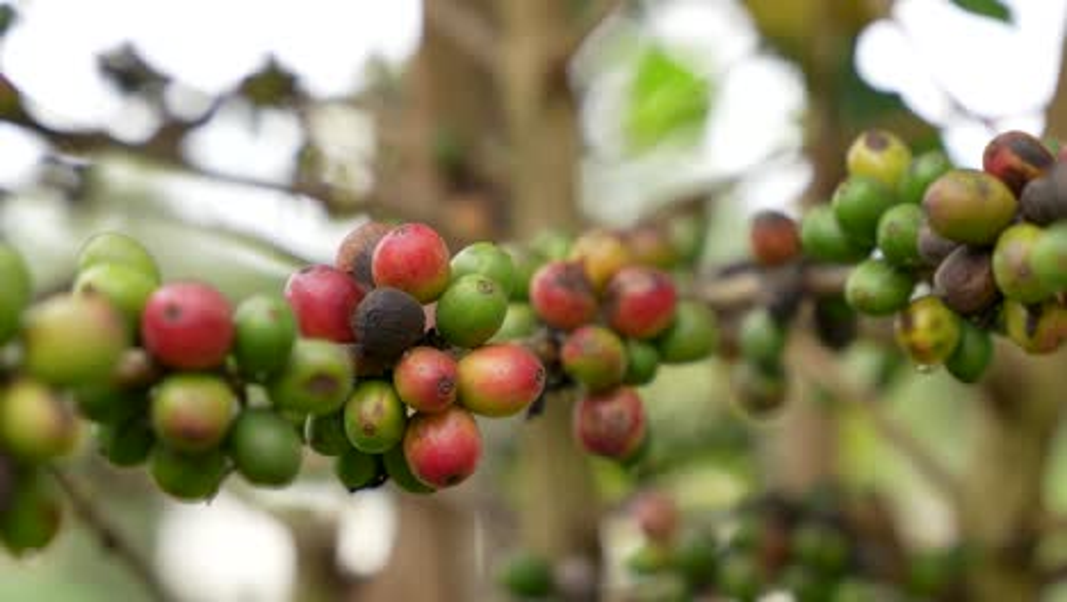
Question: The cluster of coffee cherries at (614,334) less wide than 1 inch? Yes or no?
Answer: No.

